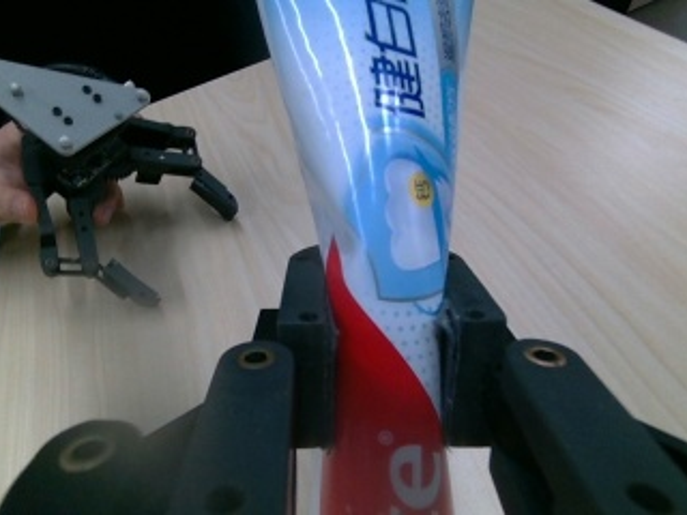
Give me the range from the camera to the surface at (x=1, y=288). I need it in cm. That's 36.0 cm.
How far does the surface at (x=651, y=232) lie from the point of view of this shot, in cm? 28.7 cm.
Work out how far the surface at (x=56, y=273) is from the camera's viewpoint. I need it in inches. The camera is 11.2 in from the surface at (x=56, y=273).
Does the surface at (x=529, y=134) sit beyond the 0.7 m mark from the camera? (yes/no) No
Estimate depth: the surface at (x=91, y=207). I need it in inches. 12.0 in, roughly.
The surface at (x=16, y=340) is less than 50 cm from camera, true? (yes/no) Yes
